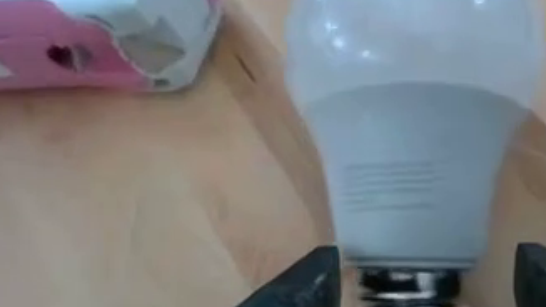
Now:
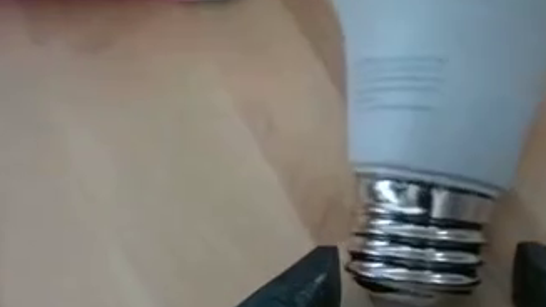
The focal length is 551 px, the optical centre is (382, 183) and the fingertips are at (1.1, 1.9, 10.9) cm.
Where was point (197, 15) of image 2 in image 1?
[150, 104]
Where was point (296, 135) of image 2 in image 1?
[251, 217]
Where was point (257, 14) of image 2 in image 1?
[207, 102]
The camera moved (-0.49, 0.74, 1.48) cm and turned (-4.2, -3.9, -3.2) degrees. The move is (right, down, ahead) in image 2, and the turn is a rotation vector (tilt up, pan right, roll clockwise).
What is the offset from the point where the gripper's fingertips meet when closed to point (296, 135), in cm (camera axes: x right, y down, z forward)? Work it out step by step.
In image 1: (251, 217)
Lens distortion: small
Without the rotation = (251, 217) rotated by (4.2, 3.9, 3.2) degrees = (290, 170)
Parallax in y = 170 - 135 = 35 px
Pixels from centre = 170 - 183 = -13 px
Depth = (focal length * move down - pixels from centre * move ahead) / parallax = (551 * 0.74 - (-13) * 1.48) / 35 = (407.74 - (-19.24)) / 35 = 426.98 / 35 = 12.2 cm
Right of the camera = (x - centre x) * depth / focal length = (296 - 382) * 12.2 / 551 = -1.9 cm
Down from the camera = (y - centre y) * depth / focal length = (135 - 183) * 12.2 / 551 = -1.1 cm
From the fingertips = (right, down, depth) - fingertips = (-1.9, -1.1, 12.2) - (1.1, 1.9, 10.9) = (-3.0, -3.0, 1.3) cm
Between the fingers? no
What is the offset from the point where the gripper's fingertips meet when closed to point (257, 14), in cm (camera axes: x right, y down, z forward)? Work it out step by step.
In image 1: (207, 102)
Lens distortion: small
Without the rotation = (207, 102) rotated by (4.2, 3.9, 3.2) degrees = (251, 54)
Parallax in y = 54 - 14 = 40 px
Pixels from centre = 54 - 183 = -129 px
Depth = (focal length * move down - pixels from centre * move ahead) / parallax = (551 * 0.74 - (-129) * 1.48) / 40 = (407.74 - (-190.92)) / 40 = 598.66 / 40 = 15.0 cm
Right of the camera = (x - centre x) * depth / focal length = (257 - 382) * 15.0 / 551 = -3.4 cm
Down from the camera = (y - centre y) * depth / focal length = (14 - 183) * 15.0 / 551 = -4.6 cm
From the fingertips = (right, down, depth) - fingertips = (-3.4, -4.6, 15.0) - (1.1, 1.9, 10.9) = (-4.5, -6.5, 4.1) cm
Between the fingers? no
